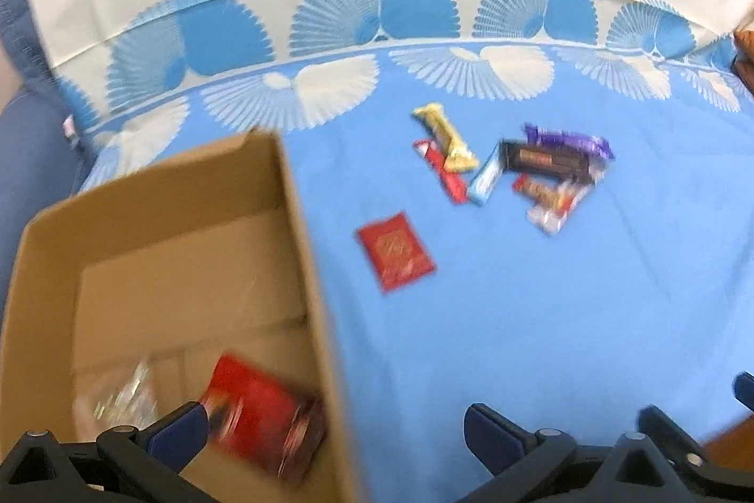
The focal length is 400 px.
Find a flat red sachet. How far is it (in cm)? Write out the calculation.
Position in the image: (395, 250)
Edges: (370, 263), (419, 239)
Span in the image = sqrt((419 - 370)**2 + (263 - 239)**2) = 55 px
Real span ~ 5.5 cm
Depth = focal length * real span / span in the image = 400 * 5.5 / 55 = 40.0 cm
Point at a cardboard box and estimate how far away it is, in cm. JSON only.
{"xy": [296, 211], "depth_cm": 26.4}
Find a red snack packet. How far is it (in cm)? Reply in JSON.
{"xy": [265, 423], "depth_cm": 29.3}
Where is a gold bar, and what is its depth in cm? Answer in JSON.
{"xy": [448, 136], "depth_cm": 40.8}
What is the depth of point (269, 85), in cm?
51.2
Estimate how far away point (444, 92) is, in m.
0.463
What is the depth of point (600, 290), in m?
0.331
